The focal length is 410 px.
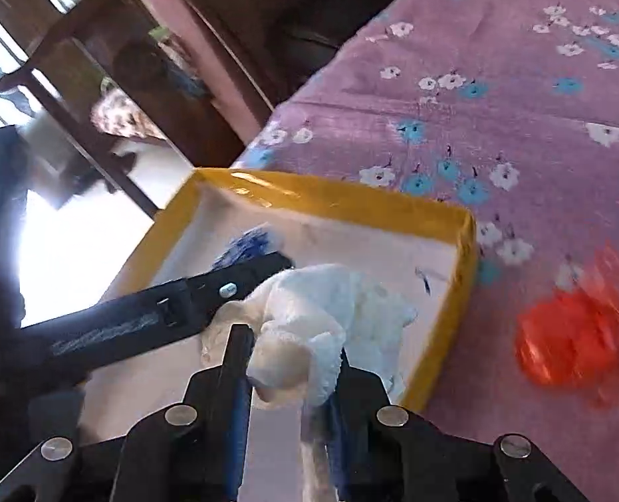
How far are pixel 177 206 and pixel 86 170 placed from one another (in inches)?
110.44

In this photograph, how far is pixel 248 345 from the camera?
4.03 inches

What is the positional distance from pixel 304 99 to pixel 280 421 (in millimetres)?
316

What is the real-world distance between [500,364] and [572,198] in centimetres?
11.8

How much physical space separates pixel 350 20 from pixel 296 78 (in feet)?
0.98

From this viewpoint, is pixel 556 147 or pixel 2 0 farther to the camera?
pixel 2 0

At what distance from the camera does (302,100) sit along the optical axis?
1.333ft

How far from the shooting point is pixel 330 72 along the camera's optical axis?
0.42 meters

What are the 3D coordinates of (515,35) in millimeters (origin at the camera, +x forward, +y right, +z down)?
(337, 216, -216)

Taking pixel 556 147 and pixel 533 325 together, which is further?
pixel 556 147

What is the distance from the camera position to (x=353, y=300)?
129mm

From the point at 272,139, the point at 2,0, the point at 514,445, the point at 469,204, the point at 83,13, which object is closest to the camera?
the point at 514,445

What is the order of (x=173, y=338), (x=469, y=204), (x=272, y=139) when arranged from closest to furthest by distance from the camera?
(x=173, y=338) → (x=469, y=204) → (x=272, y=139)

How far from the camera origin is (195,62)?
1248mm

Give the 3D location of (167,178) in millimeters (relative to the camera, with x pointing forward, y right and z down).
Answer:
(2079, -759, -389)

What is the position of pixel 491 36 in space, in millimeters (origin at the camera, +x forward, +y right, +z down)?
(351, 193, -219)

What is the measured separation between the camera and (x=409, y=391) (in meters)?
0.17

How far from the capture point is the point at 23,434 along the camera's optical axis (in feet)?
0.32

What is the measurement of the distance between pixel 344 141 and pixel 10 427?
1.016 ft

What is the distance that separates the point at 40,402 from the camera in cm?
10.5

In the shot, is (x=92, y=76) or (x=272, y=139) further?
(x=92, y=76)

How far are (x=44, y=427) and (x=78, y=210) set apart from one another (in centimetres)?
277.6

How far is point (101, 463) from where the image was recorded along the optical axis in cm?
6.4
